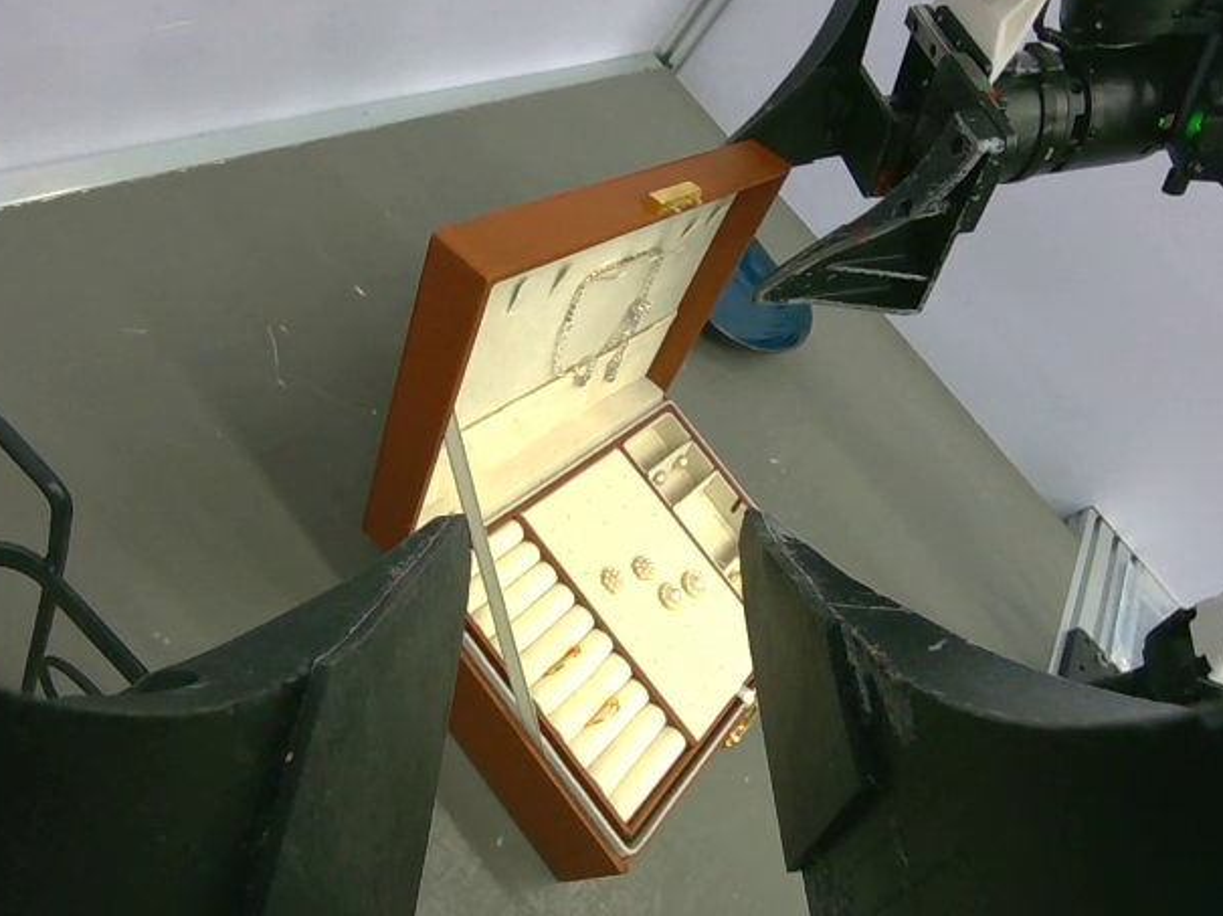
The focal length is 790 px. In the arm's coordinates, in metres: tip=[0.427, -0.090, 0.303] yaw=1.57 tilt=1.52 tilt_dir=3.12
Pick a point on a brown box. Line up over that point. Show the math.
Brown box: pixel (560, 314)
Where the gripper would land: (302, 807)
Offset right in the picture ~ 0.043 m
Offset up in the picture ~ 0.186 m
Picture right, in the arm's axes = (cos(yaw), sin(yaw)) = (cos(1.57), sin(1.57)) = (0.001, 1.000)
Picture up, in the arm's axes = (-sin(yaw), cos(yaw)) = (-1.000, 0.001)
Move = offset right * picture right + offset up * picture up = 0.043 * (0.001, 1.000) + 0.186 * (-1.000, 0.001) = (-0.186, 0.043) m
New position = tip + move = (0.427, -0.090) + (-0.186, 0.043) = (0.241, -0.047) m
Length of the move = sqrt((-0.186)**2 + 0.043**2) = 0.191 m
Already lined up (within 0.02 m)? 0.191 >= 0.02, so no
